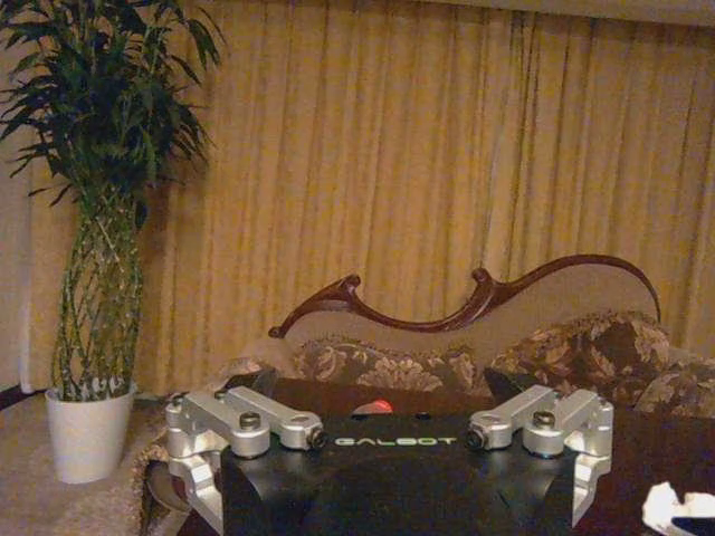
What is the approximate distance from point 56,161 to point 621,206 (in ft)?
8.962

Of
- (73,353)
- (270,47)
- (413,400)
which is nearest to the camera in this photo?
(413,400)

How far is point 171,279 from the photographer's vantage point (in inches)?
94.38

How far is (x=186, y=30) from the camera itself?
7.533 ft

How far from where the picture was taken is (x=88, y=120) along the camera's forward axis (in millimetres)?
1577

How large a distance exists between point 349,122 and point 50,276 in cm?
183.1

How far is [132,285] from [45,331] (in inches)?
39.21

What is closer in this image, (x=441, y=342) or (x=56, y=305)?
(x=441, y=342)

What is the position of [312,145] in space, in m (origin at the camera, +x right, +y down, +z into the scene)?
(-0.249, -0.686, 2.363)

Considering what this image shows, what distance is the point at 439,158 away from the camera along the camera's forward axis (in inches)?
93.21

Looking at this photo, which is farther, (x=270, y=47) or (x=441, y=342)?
(x=270, y=47)

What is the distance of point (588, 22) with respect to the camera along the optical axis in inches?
92.44

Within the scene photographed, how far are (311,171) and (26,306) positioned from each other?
1727mm

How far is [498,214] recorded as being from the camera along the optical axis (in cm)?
238.2

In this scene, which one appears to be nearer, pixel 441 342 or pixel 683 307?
pixel 441 342

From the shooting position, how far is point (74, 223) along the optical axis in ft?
7.706

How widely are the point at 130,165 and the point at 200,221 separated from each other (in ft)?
2.267

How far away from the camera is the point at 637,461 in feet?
1.828

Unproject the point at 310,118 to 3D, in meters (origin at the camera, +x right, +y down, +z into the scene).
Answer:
(-0.260, -0.827, 2.352)

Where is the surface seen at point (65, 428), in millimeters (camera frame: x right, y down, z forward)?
(-1130, 599, 1680)

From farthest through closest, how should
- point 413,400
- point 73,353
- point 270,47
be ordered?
1. point 270,47
2. point 73,353
3. point 413,400

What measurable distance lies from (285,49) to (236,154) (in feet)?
2.015

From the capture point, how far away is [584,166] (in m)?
2.391
